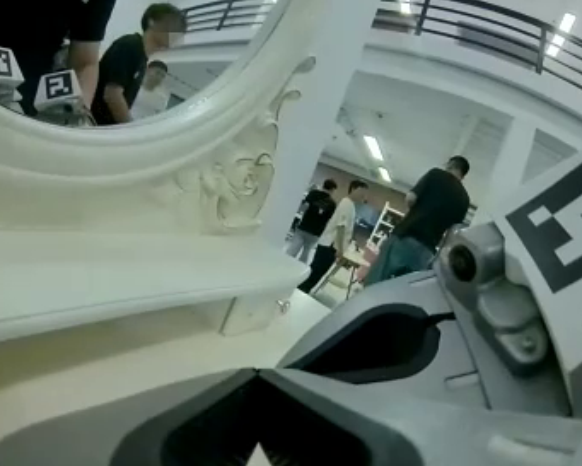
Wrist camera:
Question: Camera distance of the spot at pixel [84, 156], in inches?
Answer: ~6.5 inches

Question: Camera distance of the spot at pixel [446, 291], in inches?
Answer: ~5.0 inches

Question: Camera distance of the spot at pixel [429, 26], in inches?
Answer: ~88.6 inches

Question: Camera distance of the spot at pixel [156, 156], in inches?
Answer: ~8.9 inches

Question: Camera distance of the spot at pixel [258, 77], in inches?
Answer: ~12.1 inches

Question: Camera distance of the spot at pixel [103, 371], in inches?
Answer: ~6.8 inches

